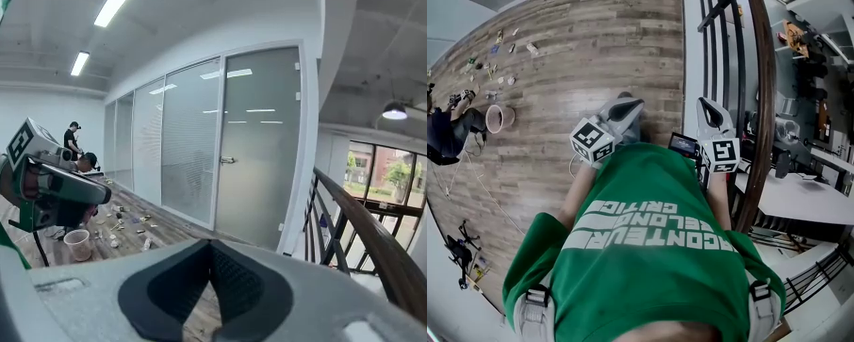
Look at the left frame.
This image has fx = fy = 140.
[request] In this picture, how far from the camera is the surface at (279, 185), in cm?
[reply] 143 centimeters
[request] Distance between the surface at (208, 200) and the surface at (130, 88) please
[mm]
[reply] 3057 millimeters
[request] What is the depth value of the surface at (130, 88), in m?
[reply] 2.72 meters
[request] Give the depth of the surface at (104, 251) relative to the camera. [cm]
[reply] 122 centimeters
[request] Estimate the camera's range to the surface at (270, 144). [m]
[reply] 1.43 meters
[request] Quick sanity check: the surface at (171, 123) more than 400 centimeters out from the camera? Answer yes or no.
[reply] No
